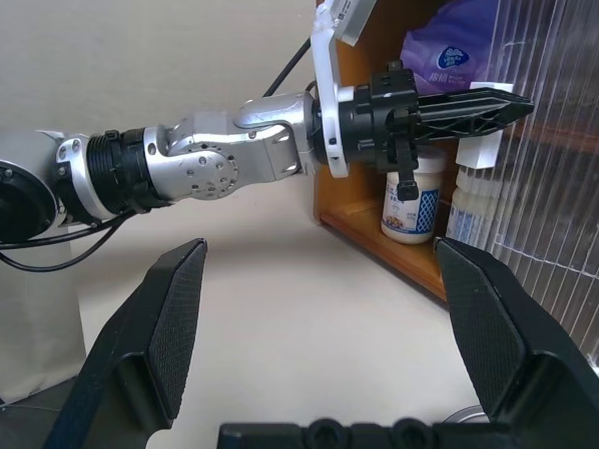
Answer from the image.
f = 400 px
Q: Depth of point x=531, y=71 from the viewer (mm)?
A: 243
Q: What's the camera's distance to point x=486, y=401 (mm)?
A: 79
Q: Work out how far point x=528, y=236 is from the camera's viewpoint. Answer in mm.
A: 276
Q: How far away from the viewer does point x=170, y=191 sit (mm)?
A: 286
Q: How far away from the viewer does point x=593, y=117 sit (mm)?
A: 224
